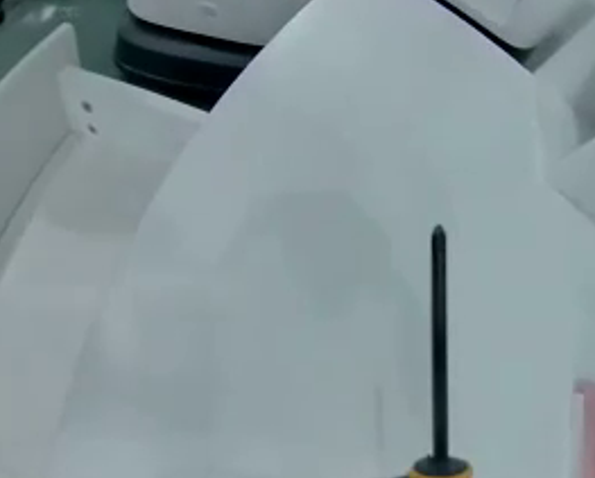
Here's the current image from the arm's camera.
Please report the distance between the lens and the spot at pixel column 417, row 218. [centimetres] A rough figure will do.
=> Depth: 29 cm.
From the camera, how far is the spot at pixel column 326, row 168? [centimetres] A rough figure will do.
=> It's 29 cm away.
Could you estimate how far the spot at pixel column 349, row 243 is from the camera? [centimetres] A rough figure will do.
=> Depth: 27 cm.
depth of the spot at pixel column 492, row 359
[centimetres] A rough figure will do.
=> The spot at pixel column 492, row 359 sits about 24 cm away.
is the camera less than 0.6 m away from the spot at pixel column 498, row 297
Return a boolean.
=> True
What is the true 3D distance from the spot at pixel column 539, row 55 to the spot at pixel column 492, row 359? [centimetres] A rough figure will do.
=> About 106 cm.
